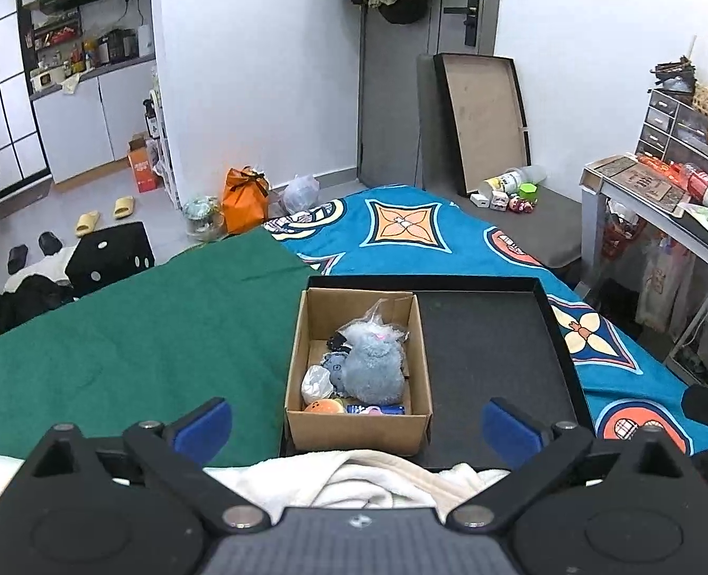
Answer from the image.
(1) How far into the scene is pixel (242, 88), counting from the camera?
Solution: about 1.43 m
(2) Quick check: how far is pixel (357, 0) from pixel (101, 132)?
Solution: about 1.78 m
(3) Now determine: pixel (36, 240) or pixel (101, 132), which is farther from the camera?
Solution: pixel (101, 132)
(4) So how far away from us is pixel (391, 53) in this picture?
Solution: about 1.42 m
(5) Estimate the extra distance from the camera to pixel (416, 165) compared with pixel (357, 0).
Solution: about 0.38 m
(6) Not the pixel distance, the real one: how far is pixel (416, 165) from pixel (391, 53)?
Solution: about 0.50 m
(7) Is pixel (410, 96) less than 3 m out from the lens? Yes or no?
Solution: yes
